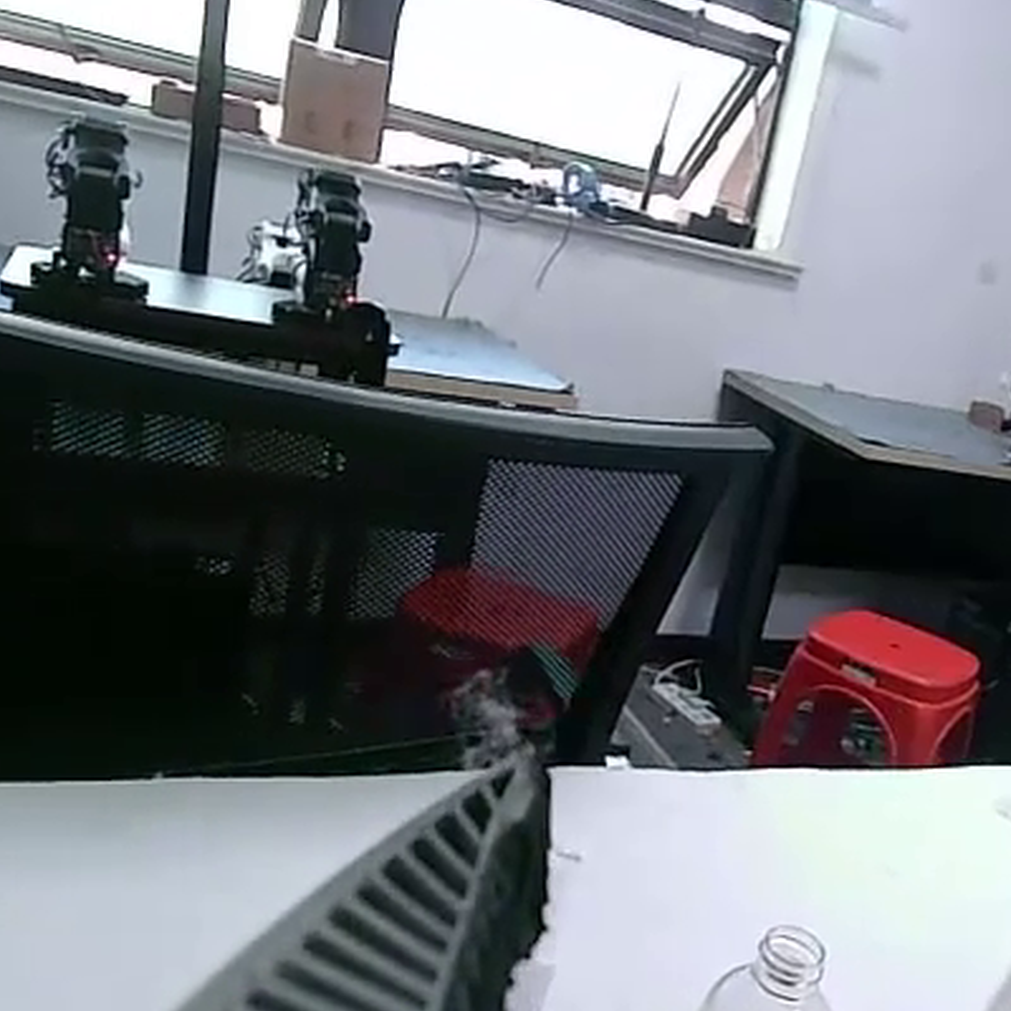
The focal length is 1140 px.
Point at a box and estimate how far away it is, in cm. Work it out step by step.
Position in the image: (337, 92)
Edge pixels: (284, 91), (386, 111)
Size in pixels = √((386 − 284)² + (111 − 91)²) = 104 px
Actual size ≈ 15.7 cm
Depth = focal length × actual size ÷ size in pixels = 1140 × 15.7 ÷ 104 = 172.1 cm
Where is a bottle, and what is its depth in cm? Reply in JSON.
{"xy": [769, 1004], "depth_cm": 32.0}
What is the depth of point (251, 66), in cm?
186.8
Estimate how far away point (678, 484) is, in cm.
67.1
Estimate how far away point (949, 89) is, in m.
2.29
